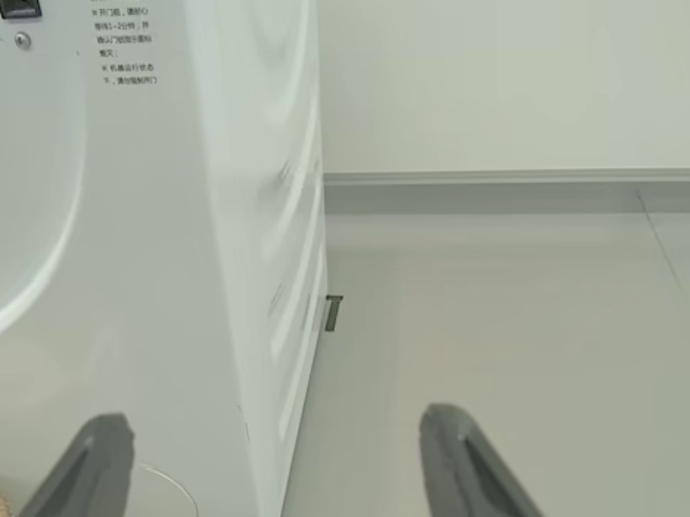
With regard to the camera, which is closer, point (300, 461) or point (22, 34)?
point (22, 34)

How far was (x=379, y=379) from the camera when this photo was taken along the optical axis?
0.804m

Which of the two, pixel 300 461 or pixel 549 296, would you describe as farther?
pixel 549 296

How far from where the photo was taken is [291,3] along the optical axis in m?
0.597

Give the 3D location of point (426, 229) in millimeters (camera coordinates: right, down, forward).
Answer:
(116, -39, 1085)

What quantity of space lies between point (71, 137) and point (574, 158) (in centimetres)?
80.1

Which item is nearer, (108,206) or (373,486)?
(108,206)

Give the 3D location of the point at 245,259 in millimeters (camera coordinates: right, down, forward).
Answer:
(-63, 2, 465)

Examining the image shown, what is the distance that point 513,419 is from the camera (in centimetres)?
74.9

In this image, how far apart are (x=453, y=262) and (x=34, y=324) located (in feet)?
2.119

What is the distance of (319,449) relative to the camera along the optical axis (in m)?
0.715

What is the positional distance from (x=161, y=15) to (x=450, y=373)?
1.810ft

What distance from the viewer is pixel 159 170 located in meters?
0.399

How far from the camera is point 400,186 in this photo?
118.5 cm

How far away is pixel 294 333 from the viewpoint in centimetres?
67.0

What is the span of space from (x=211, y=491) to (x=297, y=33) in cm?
37.3

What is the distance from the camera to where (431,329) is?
34.63 inches

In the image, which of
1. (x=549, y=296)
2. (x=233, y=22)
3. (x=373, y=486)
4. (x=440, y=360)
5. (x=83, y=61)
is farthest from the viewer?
(x=549, y=296)

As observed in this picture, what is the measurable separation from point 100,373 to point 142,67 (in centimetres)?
21.6

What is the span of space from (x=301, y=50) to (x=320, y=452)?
1.222ft

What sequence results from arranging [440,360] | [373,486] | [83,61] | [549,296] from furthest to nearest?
[549,296], [440,360], [373,486], [83,61]

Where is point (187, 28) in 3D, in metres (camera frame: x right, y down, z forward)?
(-0.076, -0.110, 0.363)

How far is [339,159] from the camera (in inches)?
41.84
